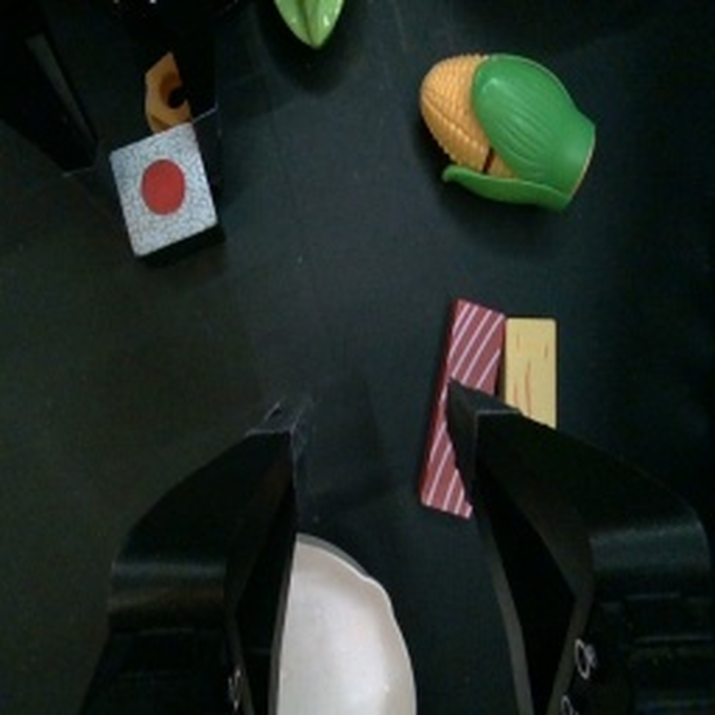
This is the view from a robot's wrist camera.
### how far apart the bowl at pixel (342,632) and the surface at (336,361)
The surface at (336,361) lies at a distance from the bowl at pixel (342,632) of about 9.2 cm.

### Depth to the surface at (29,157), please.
The distance from the camera to the surface at (29,157) comes out to 20.3 cm.

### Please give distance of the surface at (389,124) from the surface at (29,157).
The segment joining the surface at (389,124) and the surface at (29,157) has a length of 17.1 cm.

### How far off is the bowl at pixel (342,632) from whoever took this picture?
The depth of the bowl at pixel (342,632) is 19.5 cm.

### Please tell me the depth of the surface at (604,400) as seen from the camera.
The z-distance from the camera to the surface at (604,400) is 21.8 cm.

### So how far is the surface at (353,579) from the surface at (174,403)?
The distance from the surface at (353,579) to the surface at (174,403) is 10.1 cm.

